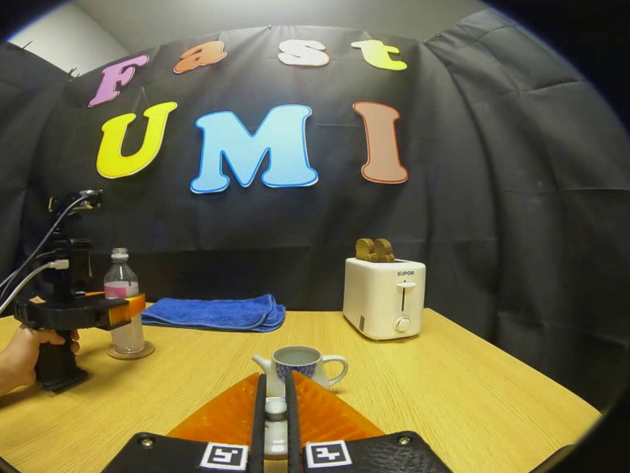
Along the camera's optical axis, how much farther is the spot at pixel (165,305) than the spot at pixel (212,383), in inches? Tell me briefly. -> 11.4 inches more distance.
Please give distance of the spot at pixel (176,369) from the spot at pixel (417,285). In inches, please. Tell me briefly. -> Roughly 17.7 inches.
Taking depth into account, what's the distance between the spot at pixel (387,83) and the spot at pixel (316,213), in inches? Tell me briefly. -> Looks like 23.9 inches.
How far away from the viewer does the spot at pixel (176,369) sit, in inches? Tell me briefly. -> 11.9 inches.
how far away is the spot at pixel (417,285) from the camera in this shot
In inches, please. Tell me briefly. -> It's roughly 17.9 inches from the lens.
